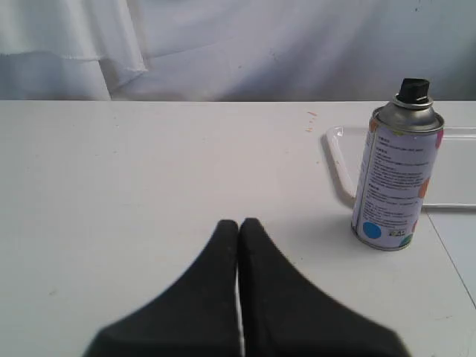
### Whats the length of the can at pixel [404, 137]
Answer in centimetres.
Roughly 16 centimetres at its longest.

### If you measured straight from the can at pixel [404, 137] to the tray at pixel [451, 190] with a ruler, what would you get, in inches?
Roughly 8 inches in a straight line.

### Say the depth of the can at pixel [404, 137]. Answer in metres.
Maybe 0.30 metres.

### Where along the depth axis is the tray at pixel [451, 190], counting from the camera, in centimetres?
Close to 44 centimetres.

